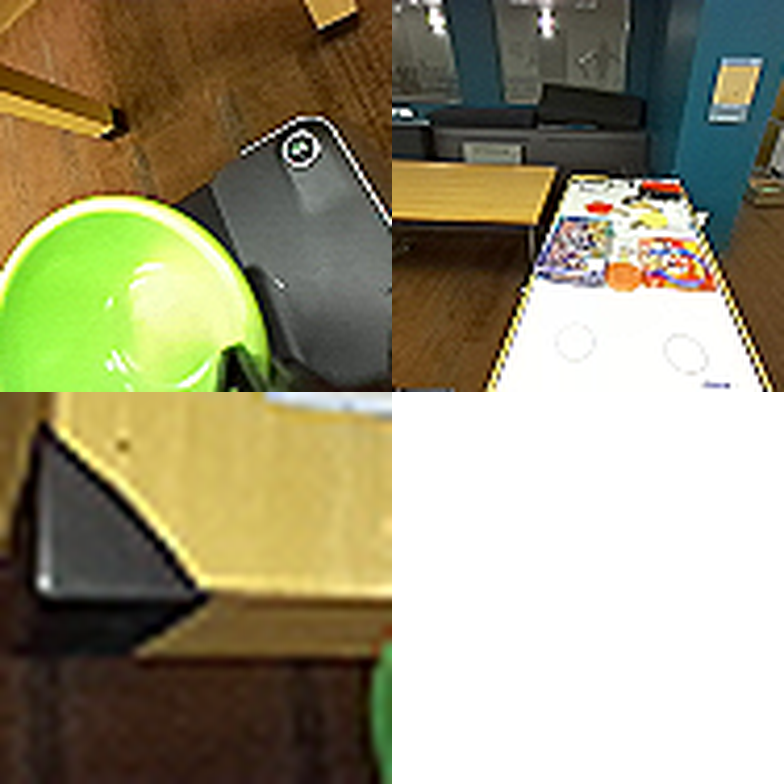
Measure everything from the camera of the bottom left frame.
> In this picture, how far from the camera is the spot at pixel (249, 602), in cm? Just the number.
26.9
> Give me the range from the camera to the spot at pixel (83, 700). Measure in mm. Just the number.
1029
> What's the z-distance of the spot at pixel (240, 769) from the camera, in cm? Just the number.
105.7
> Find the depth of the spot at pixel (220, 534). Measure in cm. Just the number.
26.5
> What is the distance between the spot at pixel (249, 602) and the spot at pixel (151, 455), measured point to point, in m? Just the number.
0.053
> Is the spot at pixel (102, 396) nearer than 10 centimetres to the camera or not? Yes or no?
no
